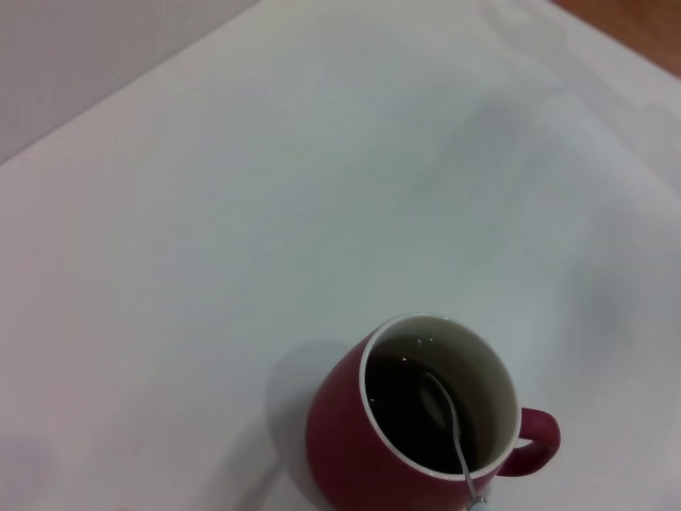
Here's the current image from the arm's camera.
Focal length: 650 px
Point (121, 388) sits 34.0 centimetres from the camera.
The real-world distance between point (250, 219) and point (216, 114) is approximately 9.7 centimetres.
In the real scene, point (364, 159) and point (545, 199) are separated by 15.0 centimetres, point to point.
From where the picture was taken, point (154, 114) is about 45.5 centimetres away.
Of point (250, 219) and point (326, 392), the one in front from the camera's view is point (326, 392).
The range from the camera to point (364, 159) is 48.8 centimetres.
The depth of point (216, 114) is 47.2 centimetres.
